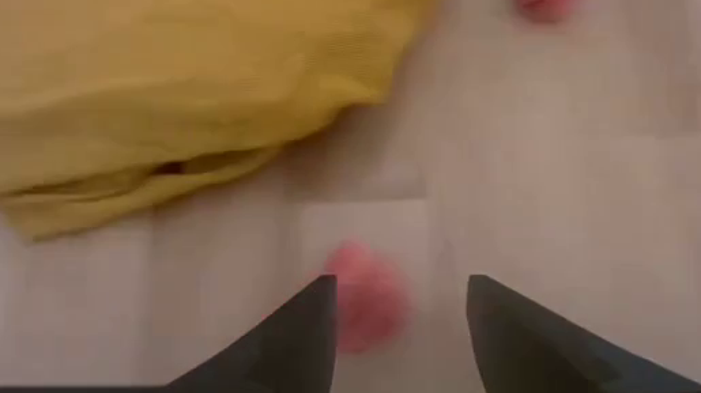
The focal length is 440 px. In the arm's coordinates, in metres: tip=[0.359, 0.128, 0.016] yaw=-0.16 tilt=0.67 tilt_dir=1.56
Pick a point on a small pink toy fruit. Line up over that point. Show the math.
Small pink toy fruit: at (366, 293)
Going straight down, the gripper lands at: (410, 301)
Error right in the image ≈ -0.012 m
Error up in the image ≈ 0.001 m
Image right, in the arm's axes = (cos(yaw), sin(yaw)) = (cos(-0.16), sin(-0.16)) = (0.987, -0.159)
Image up, in the arm's axes = (-sin(yaw), cos(yaw)) = (0.159, 0.987)
Move = error right · image right + error up · image up = -0.012 · (0.987, -0.159) + 0.001 · (0.159, 0.987) = (-0.012, 0.003) m
Target = tip + move = (0.359, 0.128) + (-0.012, 0.003) = (0.347, 0.131) m
Distance to move = √((-0.012)² + 0.003²) = 0.012 m
Lined up to begin with (within 0.02 m)? 0.012 < 0.02, so yes
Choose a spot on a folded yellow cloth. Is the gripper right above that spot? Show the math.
Folded yellow cloth: at (153, 61)
Going straight down, the gripper lands at: (410, 301)
Error right in the image ≈ -0.070 m
Error up in the image ≈ 0.063 m
Image right, in the arm's axes = (cos(yaw), sin(yaw)) = (cos(-0.16), sin(-0.16)) = (0.987, -0.159)
Image up, in the arm's axes = (-sin(yaw), cos(yaw)) = (0.159, 0.987)
Move = error right · image right + error up · image up = -0.070 · (0.987, -0.159) + 0.063 · (0.159, 0.987) = (-0.059, 0.073) m
Target = tip + move = (0.359, 0.128) + (-0.059, 0.073) = (0.300, 0.201) m
Distance to move = √((-0.059)² + 0.073²) = 0.094 m
Lined up (within 0.02 m)? 0.094 ≥ 0.02, so no
